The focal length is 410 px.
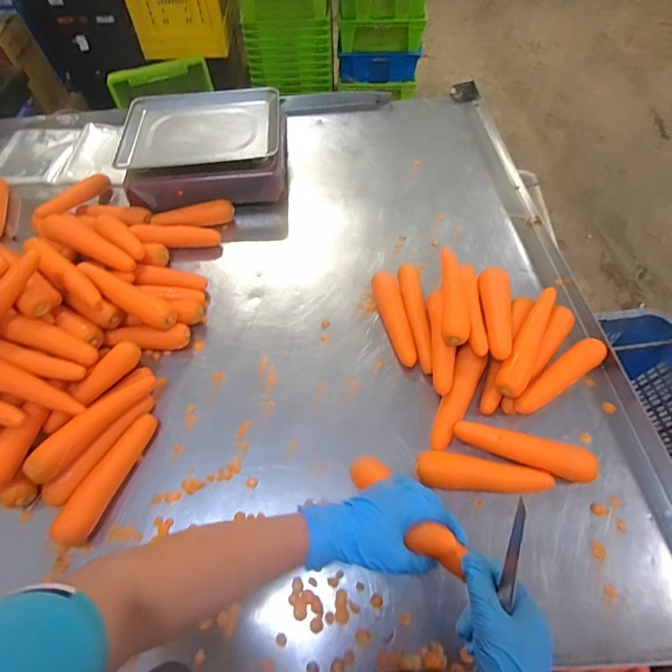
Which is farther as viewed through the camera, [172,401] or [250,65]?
[250,65]

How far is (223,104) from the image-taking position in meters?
0.831

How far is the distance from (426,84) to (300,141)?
1847 millimetres

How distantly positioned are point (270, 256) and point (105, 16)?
163.3 cm

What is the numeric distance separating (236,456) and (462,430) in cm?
31.7

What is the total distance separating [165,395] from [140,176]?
0.449 m

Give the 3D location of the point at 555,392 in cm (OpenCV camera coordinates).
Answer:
(31.1, 7.6, 61.9)

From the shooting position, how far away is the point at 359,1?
1624 mm

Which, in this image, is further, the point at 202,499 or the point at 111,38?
the point at 111,38

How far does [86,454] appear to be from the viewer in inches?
22.38

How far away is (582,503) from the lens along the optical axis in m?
0.576

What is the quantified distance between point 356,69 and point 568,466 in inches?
77.16

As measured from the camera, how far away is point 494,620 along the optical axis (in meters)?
0.390

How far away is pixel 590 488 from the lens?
0.584 metres

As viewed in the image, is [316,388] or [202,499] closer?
[202,499]

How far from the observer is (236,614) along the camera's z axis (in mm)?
526

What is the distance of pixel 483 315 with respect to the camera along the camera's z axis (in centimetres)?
64.4

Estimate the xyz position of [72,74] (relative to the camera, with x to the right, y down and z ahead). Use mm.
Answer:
(-1225, -1211, 1720)

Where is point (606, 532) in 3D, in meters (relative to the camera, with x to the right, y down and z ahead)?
(0.332, 0.237, 0.559)

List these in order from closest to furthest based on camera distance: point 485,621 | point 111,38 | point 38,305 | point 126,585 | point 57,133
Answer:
point 126,585 → point 485,621 → point 38,305 → point 57,133 → point 111,38

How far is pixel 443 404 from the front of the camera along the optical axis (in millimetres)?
616

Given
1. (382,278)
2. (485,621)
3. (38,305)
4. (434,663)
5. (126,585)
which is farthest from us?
(382,278)

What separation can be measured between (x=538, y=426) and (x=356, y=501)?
1.033 feet
